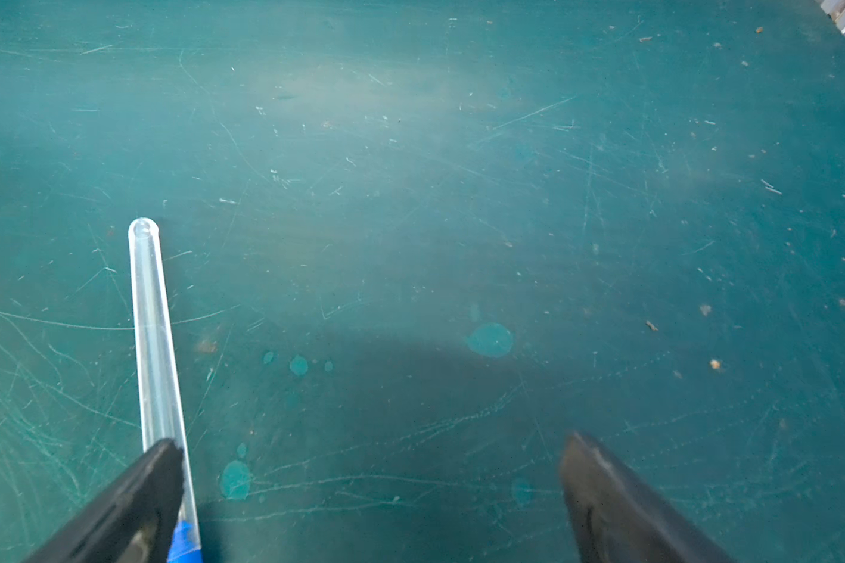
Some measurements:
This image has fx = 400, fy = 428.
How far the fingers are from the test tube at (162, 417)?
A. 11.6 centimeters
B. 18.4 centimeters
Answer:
A
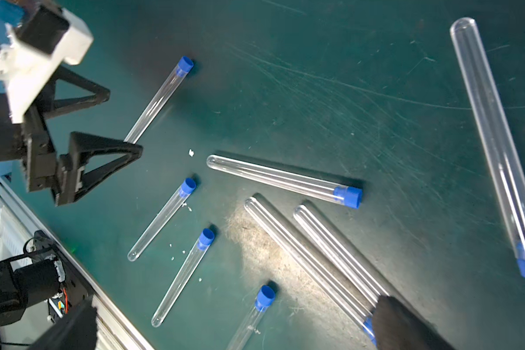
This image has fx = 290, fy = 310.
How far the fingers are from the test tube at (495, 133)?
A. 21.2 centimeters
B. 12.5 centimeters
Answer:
A
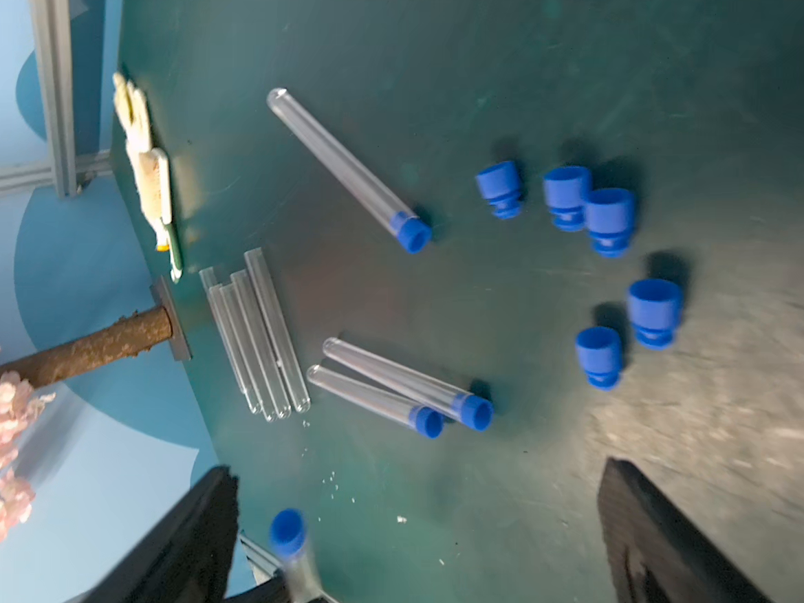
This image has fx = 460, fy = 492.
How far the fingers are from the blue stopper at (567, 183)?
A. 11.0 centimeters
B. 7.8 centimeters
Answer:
A
